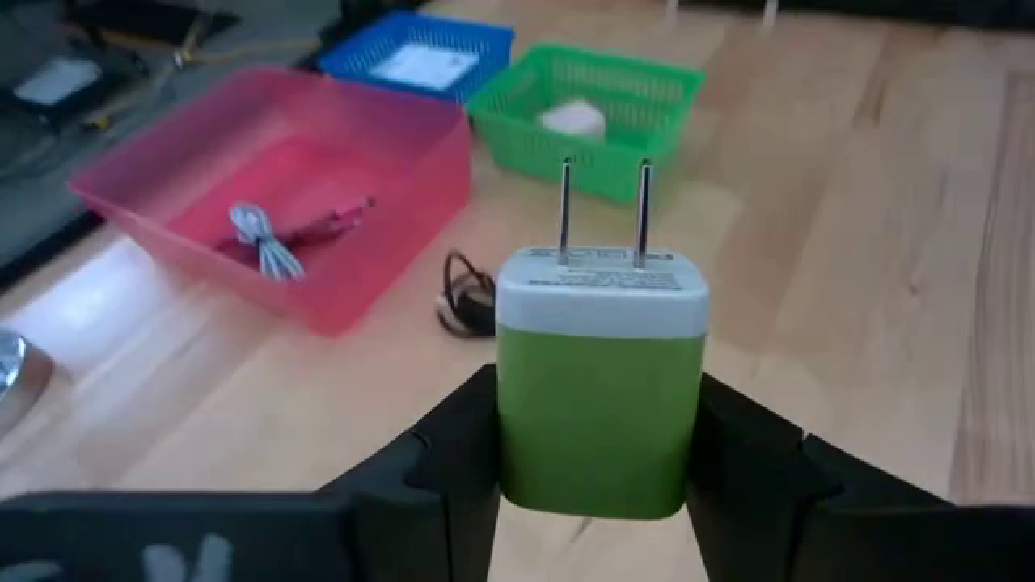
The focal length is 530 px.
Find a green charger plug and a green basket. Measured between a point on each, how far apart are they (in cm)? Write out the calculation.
Green charger plug: pixel (602, 306), depth ≈ 7.5 cm
Green basket: pixel (641, 91), depth ≈ 42.0 cm
Difference in the image plane ≈ 18.7 cm
Depth difference = 42.0 − 7.5 = 34.5 cm
Straight-line distance = √(difference in the image plane² + depth difference²) = √(18.7² + 34.5²) = 39.2 cm
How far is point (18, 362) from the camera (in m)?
0.338
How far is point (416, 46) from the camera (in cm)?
53.6
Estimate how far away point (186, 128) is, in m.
0.446
